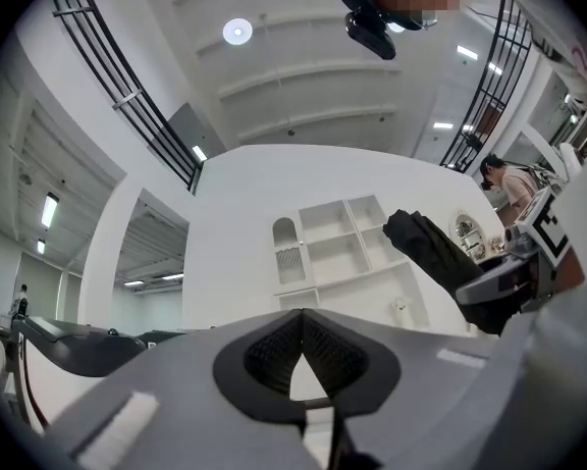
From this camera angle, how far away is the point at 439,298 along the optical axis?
2.607 feet

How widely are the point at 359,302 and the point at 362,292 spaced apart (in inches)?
3.40

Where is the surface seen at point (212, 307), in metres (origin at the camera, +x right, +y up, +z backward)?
(-0.778, -0.686, -1.308)

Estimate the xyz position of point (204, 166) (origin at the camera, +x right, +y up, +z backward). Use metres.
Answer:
(-1.588, 1.204, -2.417)

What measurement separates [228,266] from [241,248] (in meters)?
0.217

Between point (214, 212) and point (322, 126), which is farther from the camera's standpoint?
point (322, 126)

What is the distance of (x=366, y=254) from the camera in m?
1.024

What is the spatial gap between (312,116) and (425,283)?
17.025 feet

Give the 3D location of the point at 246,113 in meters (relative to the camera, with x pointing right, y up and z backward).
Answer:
(-1.446, 3.580, -3.798)

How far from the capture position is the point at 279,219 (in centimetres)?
126.9

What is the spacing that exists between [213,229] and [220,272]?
0.544 m

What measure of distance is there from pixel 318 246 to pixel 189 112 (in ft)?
13.271

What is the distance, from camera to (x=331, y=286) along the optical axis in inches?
46.30

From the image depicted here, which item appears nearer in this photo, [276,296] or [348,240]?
[276,296]

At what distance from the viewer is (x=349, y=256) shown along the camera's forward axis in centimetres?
127.7

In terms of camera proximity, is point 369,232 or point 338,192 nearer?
point 369,232

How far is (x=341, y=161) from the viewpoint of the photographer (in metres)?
1.797

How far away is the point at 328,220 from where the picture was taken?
1.459 metres

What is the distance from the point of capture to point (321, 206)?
4.244 ft

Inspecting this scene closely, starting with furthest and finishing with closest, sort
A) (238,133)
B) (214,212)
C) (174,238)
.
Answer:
(238,133)
(174,238)
(214,212)

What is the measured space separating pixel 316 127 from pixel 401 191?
13.712 feet

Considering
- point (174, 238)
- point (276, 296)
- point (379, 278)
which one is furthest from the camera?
point (174, 238)

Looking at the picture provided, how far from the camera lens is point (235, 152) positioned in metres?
2.370
